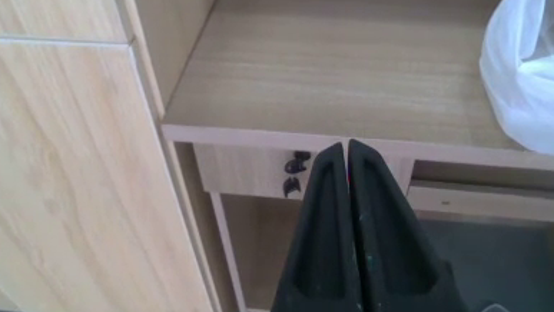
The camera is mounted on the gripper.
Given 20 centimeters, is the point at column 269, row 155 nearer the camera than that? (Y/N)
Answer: N
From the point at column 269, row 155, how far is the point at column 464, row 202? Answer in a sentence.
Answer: The 3D distance between the point at column 269, row 155 and the point at column 464, row 202 comes to 25 centimeters.
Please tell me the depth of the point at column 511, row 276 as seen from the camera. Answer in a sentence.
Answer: The camera is separated from the point at column 511, row 276 by 104 centimeters.
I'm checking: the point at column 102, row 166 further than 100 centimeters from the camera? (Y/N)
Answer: N
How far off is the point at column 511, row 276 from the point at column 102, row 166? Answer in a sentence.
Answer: The vector from the point at column 102, row 166 to the point at column 511, row 276 has a length of 92 centimeters.
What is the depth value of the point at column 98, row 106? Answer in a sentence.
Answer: The camera depth at the point at column 98, row 106 is 52 centimeters.
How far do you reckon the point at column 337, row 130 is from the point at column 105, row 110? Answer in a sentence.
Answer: The real-world distance between the point at column 337, row 130 and the point at column 105, row 110 is approximately 25 centimeters.
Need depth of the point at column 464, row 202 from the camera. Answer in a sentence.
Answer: The camera is separated from the point at column 464, row 202 by 58 centimeters.
